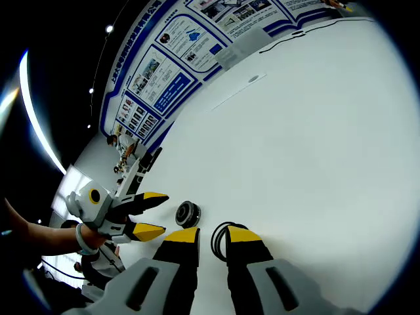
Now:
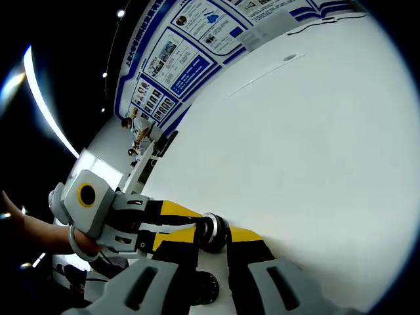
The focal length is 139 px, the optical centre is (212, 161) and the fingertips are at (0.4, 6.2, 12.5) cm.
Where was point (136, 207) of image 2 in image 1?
[127, 201]
